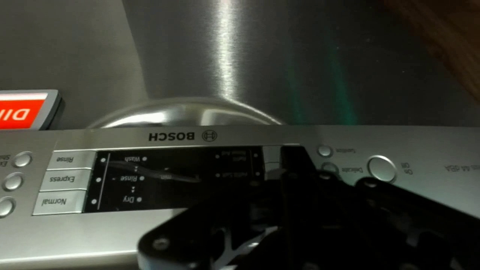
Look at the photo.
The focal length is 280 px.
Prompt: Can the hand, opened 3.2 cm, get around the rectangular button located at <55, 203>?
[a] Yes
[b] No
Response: a

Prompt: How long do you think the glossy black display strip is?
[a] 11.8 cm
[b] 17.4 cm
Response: a

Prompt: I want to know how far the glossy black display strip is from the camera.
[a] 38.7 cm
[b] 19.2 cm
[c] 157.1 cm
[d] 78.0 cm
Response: b

